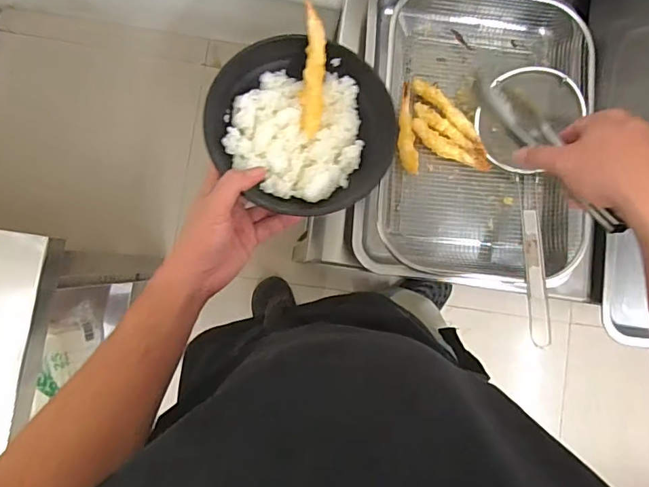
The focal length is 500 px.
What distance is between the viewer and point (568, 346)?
1.40 meters

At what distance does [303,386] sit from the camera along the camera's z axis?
0.986 ft

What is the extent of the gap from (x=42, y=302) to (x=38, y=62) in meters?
0.94

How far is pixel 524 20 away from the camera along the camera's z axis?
685mm

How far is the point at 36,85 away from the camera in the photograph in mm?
1297

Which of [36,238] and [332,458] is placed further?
[36,238]

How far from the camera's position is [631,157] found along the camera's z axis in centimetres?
36.6

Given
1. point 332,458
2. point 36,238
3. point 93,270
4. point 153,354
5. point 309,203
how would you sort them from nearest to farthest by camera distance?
point 332,458 → point 153,354 → point 309,203 → point 36,238 → point 93,270

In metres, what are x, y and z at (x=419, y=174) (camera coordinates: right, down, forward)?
(0.126, -0.092, 0.656)

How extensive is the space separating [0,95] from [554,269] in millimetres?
1345

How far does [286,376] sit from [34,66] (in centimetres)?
133.1

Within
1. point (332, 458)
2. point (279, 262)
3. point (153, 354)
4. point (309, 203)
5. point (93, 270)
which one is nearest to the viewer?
point (332, 458)

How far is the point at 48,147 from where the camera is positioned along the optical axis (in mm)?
1363

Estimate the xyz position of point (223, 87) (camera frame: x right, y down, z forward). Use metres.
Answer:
(-0.096, -0.148, 0.463)

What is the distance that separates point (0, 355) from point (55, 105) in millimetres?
975

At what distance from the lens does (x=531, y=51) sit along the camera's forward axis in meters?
0.68

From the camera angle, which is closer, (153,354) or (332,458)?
(332,458)

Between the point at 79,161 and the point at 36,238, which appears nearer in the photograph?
the point at 36,238

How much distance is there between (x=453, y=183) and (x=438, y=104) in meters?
0.10

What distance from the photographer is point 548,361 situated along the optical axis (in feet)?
4.61

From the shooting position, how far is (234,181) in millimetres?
433

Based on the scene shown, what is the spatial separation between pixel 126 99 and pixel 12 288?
0.97m

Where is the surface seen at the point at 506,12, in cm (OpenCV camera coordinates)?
(24.9, -31.6, 66.8)
